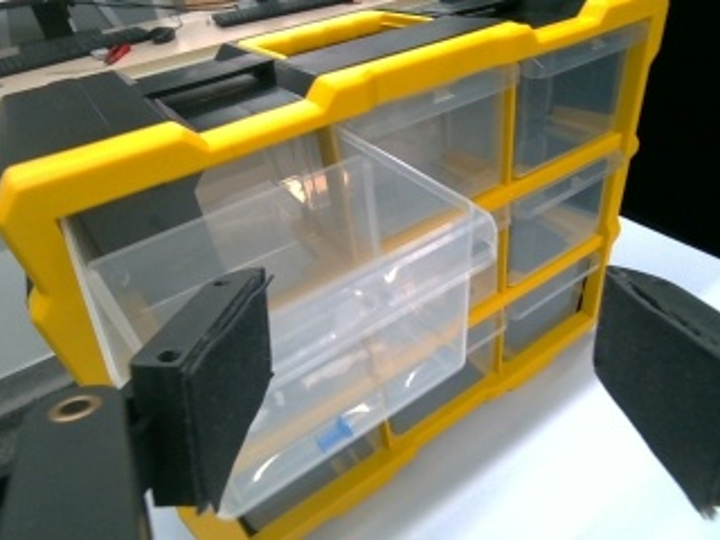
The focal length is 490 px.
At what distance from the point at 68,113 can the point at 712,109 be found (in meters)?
1.167

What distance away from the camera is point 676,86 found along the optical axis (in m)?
1.019

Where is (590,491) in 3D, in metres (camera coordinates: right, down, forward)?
(0.176, 0.169, 0.362)

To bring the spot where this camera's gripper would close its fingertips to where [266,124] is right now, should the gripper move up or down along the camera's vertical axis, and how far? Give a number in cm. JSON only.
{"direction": "up", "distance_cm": 6.8}

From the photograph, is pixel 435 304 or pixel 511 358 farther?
pixel 511 358

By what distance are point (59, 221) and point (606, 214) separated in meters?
0.391

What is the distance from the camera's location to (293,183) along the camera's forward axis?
194 mm

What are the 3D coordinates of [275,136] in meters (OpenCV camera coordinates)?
(-0.035, -0.057, 0.208)

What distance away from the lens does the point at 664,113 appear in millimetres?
1066

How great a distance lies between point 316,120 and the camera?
21.4 centimetres

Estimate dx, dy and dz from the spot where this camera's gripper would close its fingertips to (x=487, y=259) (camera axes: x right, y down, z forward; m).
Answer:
(0.026, -0.011, 0.044)

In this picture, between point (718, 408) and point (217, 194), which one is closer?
point (718, 408)

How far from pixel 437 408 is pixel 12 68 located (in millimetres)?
1401

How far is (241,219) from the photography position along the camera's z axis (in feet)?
0.622

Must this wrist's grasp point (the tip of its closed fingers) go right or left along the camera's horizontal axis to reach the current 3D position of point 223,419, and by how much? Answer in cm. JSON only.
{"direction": "left", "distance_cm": 3.7}

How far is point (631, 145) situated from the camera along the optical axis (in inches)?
14.36

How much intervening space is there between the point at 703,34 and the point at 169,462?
122.2 centimetres

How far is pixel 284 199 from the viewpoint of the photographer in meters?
0.195

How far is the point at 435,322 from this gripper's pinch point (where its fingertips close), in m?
0.076

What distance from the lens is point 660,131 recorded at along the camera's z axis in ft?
3.588

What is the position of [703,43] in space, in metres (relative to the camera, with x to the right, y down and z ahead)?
(0.688, -0.454, 0.937)

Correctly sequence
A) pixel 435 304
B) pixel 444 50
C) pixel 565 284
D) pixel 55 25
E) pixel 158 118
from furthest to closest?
1. pixel 55 25
2. pixel 565 284
3. pixel 444 50
4. pixel 158 118
5. pixel 435 304

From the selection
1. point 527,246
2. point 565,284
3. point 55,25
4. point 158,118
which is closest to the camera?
point 158,118

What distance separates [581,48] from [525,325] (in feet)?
0.773

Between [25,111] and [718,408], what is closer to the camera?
[718,408]

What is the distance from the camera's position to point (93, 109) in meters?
0.226

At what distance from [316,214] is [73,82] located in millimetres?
179
